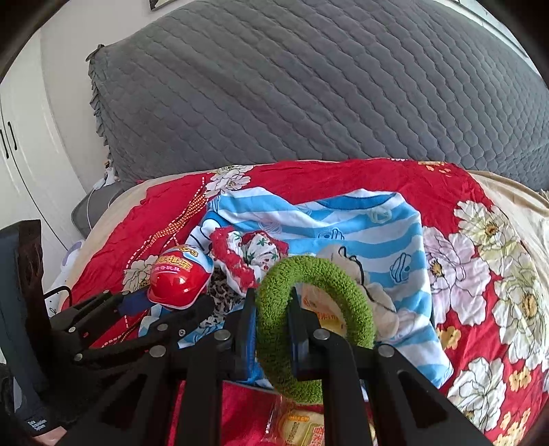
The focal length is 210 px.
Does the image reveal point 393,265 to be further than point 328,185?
No

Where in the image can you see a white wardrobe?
(21, 153)

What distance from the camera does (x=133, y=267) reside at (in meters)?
0.29

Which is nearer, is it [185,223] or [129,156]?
[185,223]

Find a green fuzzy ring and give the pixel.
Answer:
(360,320)

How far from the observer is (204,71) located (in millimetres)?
387

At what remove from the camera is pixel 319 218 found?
26.4 centimetres

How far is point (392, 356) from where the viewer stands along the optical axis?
0.202ft

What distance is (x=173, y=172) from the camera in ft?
1.90

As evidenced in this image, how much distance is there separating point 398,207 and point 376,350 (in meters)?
0.20

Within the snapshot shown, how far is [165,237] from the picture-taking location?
1.112ft

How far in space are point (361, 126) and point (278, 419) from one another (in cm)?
56.4

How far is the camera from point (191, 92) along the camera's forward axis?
42.5 cm

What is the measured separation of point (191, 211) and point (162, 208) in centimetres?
8.5

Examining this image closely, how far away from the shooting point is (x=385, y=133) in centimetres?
42.4

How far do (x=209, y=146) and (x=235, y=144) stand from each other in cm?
7.7

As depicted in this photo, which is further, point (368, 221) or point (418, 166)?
point (418, 166)

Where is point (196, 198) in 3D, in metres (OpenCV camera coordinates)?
(-0.154, -0.084, 0.402)

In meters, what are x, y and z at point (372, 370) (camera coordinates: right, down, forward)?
(0.038, 0.050, 0.063)
